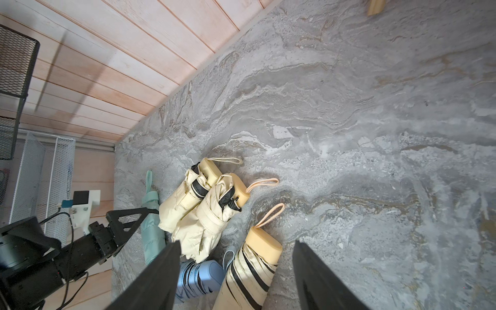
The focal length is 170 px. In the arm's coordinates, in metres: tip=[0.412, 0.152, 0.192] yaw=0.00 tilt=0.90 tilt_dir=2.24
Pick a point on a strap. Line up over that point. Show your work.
Strap: at (262, 222)
Spot straight below the gripper: (320, 215)
Offset right in the picture ≈ -0.090 m
Offset up in the picture ≈ -0.018 m
Picture right, in the arm's axes = (cos(yaw), sin(yaw)) = (cos(0.00), sin(0.00)) = (1.000, 0.000)
Picture up, in the arm's axes = (-sin(yaw), cos(yaw)) = (0.000, 1.000)
Move = offset right * picture right + offset up * picture up = -0.090 * (1.000, 0.000) + (-0.018) * (0.000, 1.000) = (-0.090, -0.018) m
Target = tip + move = (0.412, 0.152) + (-0.090, -0.018) = (0.322, 0.134) m
Distance to move = sqrt((-0.090)^2 + (-0.018)^2) = 0.092 m
Lined up to begin with (within 0.02 m)? 0.092 >= 0.02, so no
